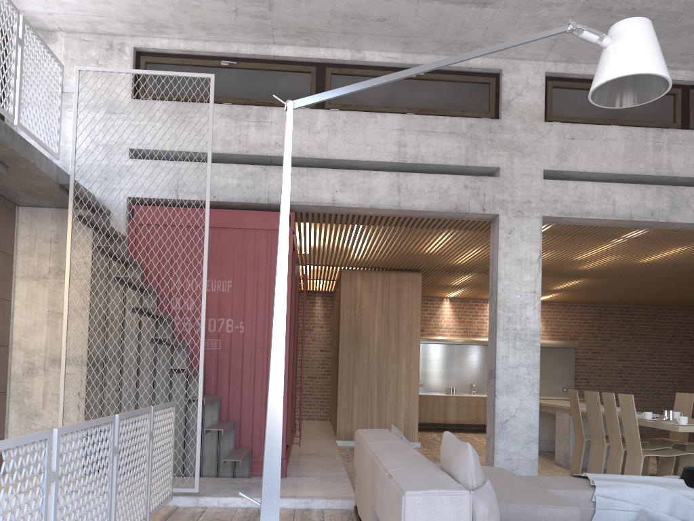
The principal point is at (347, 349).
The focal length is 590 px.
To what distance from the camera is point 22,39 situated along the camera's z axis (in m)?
4.98

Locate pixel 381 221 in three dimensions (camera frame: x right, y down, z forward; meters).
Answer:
(0.44, -1.63, 7.54)

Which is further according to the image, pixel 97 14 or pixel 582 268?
pixel 582 268

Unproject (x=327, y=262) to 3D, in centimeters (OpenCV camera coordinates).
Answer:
(-36, -162, 1102)

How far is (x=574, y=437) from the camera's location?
8.78 m

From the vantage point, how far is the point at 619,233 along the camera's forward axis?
308 inches

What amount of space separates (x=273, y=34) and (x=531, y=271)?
4.01 m

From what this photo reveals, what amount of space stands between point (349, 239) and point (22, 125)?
4.56 meters

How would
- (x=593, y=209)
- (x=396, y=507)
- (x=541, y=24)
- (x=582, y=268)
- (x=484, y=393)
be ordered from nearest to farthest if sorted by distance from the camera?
(x=396, y=507)
(x=541, y=24)
(x=593, y=209)
(x=582, y=268)
(x=484, y=393)

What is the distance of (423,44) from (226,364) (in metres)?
4.33

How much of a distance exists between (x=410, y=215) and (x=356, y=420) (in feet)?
15.1

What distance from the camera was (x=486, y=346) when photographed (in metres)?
14.6

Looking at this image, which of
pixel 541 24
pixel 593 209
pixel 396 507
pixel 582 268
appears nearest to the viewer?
pixel 396 507

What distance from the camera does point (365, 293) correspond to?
10837mm

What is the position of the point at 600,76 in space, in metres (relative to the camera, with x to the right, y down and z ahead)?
(1.47, -1.58, 3.43)

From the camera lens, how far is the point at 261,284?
6.95m

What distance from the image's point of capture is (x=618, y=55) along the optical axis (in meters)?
3.38

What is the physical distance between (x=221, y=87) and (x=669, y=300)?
11808 millimetres

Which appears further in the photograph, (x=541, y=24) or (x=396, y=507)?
(x=541, y=24)

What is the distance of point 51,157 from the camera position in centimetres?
674

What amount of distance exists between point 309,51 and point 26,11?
3075 mm

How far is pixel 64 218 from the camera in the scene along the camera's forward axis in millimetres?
6724

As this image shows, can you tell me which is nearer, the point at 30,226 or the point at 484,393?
the point at 30,226
